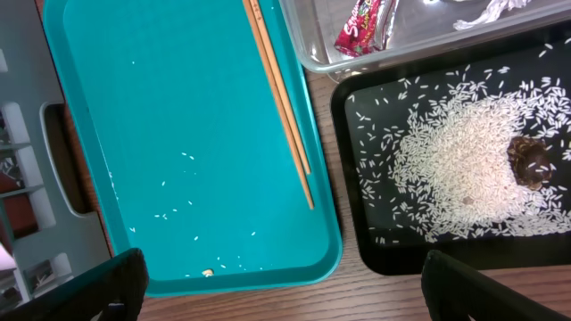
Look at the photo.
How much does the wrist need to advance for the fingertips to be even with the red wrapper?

about 215mm

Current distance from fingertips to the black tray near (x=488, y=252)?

about 264mm

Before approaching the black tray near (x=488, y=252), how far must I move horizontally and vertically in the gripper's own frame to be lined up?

191mm right, 120mm down

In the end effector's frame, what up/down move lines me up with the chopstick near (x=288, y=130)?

28mm down

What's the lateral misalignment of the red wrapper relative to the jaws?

77mm right

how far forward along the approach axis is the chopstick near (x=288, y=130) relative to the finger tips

about 218mm

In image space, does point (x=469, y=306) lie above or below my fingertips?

below

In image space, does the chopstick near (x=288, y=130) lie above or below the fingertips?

above

